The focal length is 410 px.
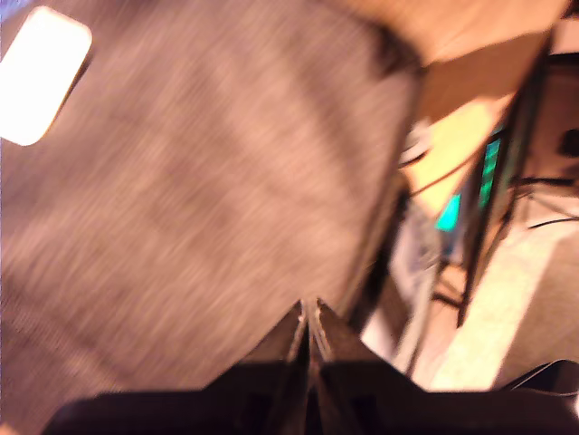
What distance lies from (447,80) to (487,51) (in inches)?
2.47

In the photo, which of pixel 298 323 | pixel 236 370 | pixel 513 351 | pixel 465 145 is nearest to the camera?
pixel 236 370

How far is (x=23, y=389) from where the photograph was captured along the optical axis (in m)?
0.212

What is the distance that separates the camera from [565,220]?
115.8cm

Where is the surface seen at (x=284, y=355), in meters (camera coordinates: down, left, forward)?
(0.030, 0.003, 0.094)

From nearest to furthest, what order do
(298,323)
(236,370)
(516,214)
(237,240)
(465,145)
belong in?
(236,370) < (298,323) < (237,240) < (465,145) < (516,214)

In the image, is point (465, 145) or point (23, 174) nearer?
point (23, 174)

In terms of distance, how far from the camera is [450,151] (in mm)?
419

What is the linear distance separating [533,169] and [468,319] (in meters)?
0.542

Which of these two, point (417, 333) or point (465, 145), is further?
point (465, 145)

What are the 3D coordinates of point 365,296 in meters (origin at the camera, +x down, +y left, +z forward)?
(0.046, -0.043, 0.255)

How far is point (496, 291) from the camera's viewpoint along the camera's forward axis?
1.106 meters

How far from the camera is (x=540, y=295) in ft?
3.498

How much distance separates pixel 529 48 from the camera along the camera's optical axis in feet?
1.541

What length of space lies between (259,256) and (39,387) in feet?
0.426

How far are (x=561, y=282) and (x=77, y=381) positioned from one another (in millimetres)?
1181

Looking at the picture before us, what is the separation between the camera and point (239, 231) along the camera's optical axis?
232 millimetres

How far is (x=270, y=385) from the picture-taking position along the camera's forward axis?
0.081 metres

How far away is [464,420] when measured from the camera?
2.05 inches

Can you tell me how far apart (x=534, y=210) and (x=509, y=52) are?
0.871 m

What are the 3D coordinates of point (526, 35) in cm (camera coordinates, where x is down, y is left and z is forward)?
(-21.9, -27.1, 48.2)

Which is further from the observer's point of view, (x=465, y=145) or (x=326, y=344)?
(x=465, y=145)

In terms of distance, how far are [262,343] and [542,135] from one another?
151.2 cm
